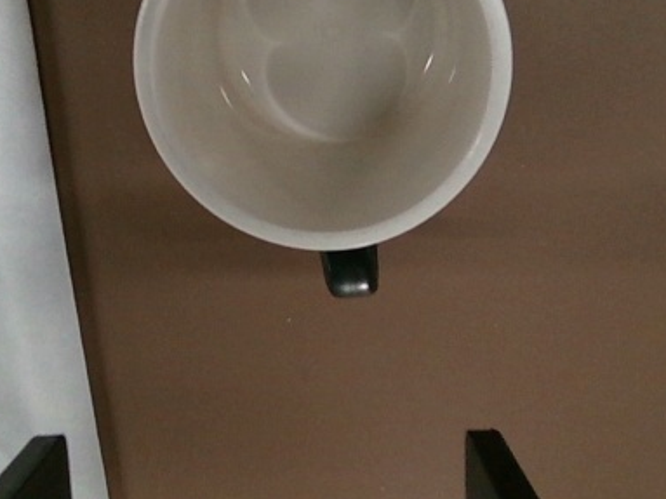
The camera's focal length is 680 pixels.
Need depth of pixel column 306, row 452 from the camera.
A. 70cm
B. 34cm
B
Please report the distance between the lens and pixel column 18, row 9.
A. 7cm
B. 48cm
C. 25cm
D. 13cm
C
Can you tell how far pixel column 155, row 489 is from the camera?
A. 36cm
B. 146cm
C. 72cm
A
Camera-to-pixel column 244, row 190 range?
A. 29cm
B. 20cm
B
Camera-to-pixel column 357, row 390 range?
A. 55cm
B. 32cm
B
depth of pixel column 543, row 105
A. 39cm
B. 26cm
B
